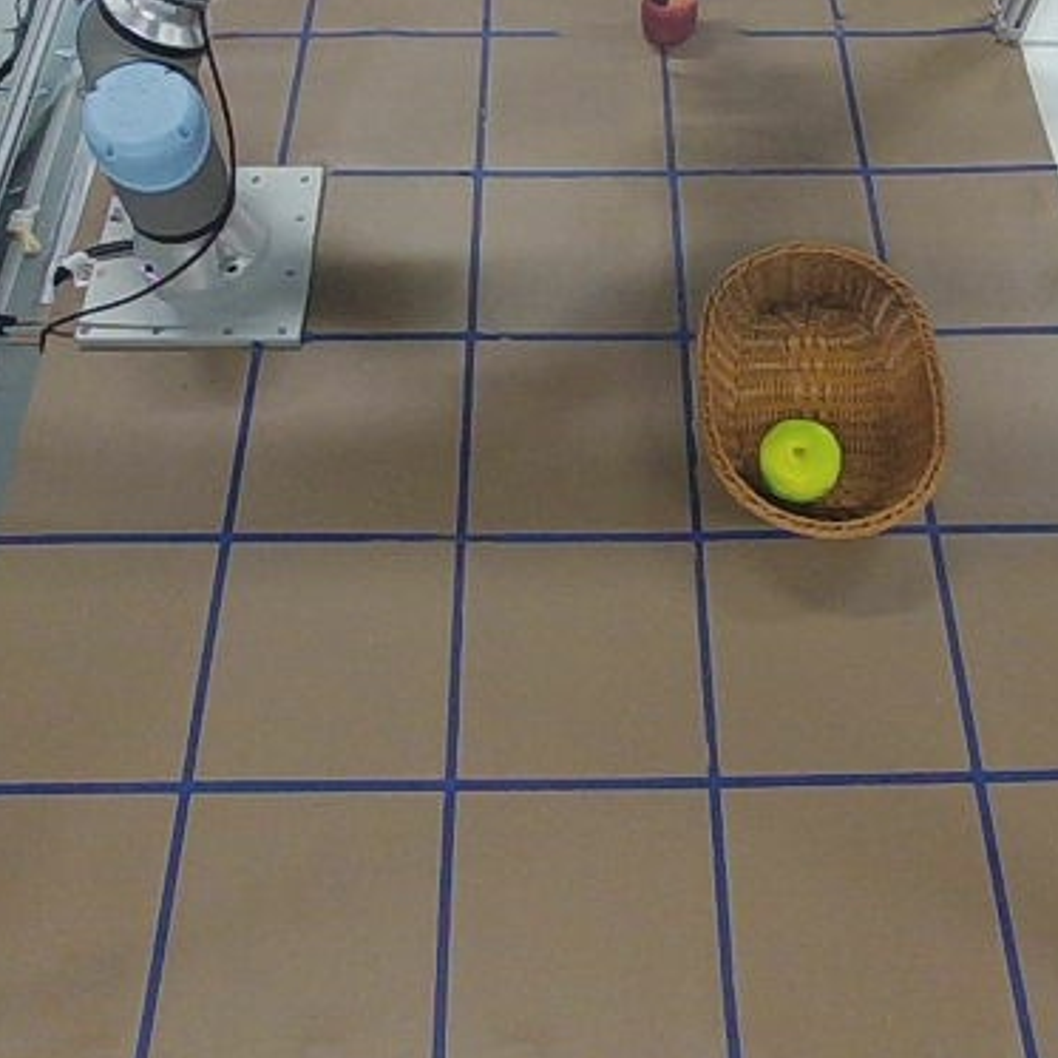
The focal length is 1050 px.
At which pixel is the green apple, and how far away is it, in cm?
(801, 460), 100.8 cm
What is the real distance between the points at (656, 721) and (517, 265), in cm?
54.2
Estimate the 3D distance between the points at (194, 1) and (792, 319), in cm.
71.3
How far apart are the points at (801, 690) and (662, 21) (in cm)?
86.9
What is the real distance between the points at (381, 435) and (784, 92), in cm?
69.3
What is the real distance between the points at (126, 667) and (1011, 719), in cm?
83.4
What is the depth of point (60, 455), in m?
1.111
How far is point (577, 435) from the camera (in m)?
1.119
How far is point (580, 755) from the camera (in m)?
0.956
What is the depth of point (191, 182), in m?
1.064
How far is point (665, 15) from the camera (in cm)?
137.0
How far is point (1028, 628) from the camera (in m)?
1.008
